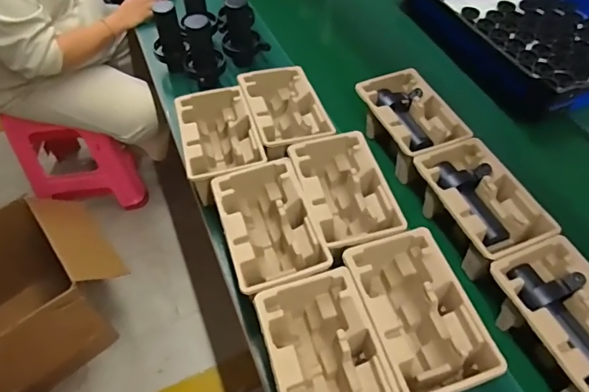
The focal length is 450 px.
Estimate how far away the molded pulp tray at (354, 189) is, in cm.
82.0
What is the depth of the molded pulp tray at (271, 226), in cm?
78.0
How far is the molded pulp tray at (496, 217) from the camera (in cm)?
81.3
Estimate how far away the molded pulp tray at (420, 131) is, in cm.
94.0
